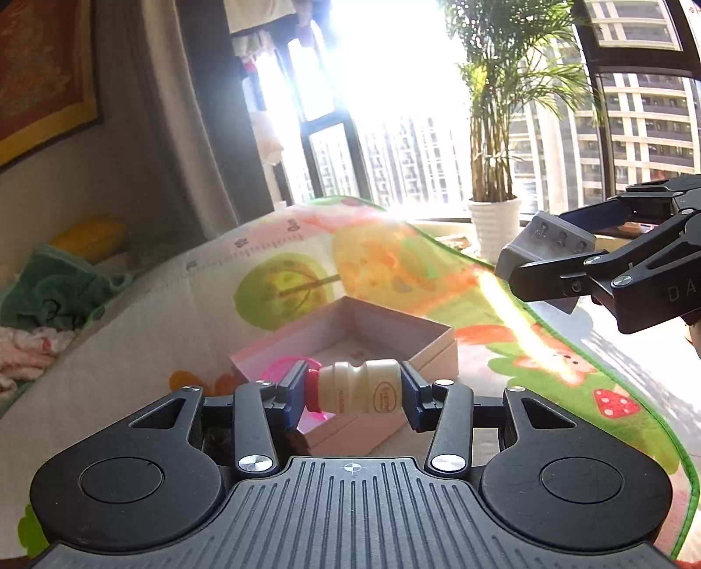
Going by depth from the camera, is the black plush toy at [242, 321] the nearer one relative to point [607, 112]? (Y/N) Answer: This image doesn't seem to have a black plush toy in it.
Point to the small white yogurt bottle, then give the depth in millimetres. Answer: [359, 387], 126 mm
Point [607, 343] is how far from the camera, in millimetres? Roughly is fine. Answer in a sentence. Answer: I'd say 363 mm.
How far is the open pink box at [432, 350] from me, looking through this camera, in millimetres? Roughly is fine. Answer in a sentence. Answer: The depth is 319 mm.
